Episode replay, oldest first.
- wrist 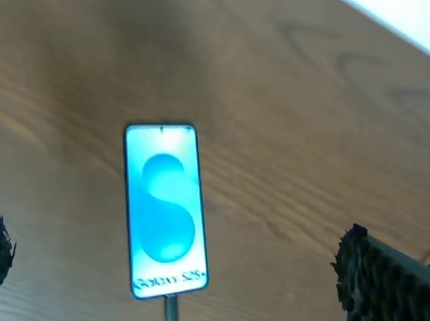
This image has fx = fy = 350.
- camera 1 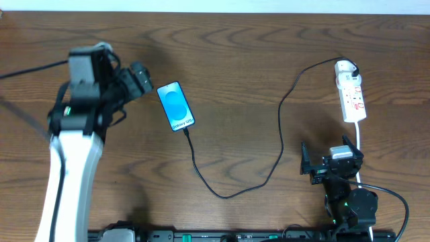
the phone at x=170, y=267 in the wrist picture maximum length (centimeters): 15.7
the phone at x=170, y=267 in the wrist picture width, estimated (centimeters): 7.4
